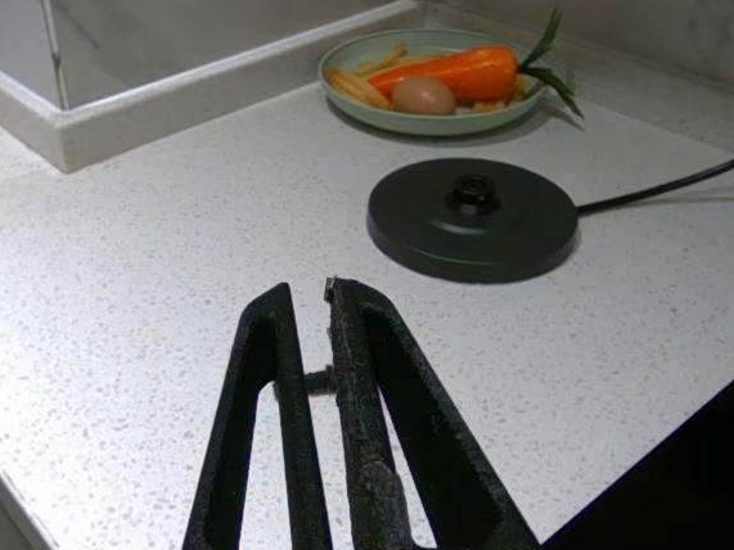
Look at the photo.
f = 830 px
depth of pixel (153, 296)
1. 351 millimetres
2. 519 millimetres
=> 2. 519 millimetres
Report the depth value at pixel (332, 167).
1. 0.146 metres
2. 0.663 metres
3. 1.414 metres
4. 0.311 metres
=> 2. 0.663 metres
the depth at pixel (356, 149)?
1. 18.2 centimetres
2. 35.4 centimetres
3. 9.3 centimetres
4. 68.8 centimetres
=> 4. 68.8 centimetres
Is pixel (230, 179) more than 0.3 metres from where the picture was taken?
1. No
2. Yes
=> 2. Yes
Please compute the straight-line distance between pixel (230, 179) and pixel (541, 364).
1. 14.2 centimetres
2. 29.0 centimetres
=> 2. 29.0 centimetres
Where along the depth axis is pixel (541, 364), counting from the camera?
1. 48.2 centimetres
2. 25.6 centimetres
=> 1. 48.2 centimetres
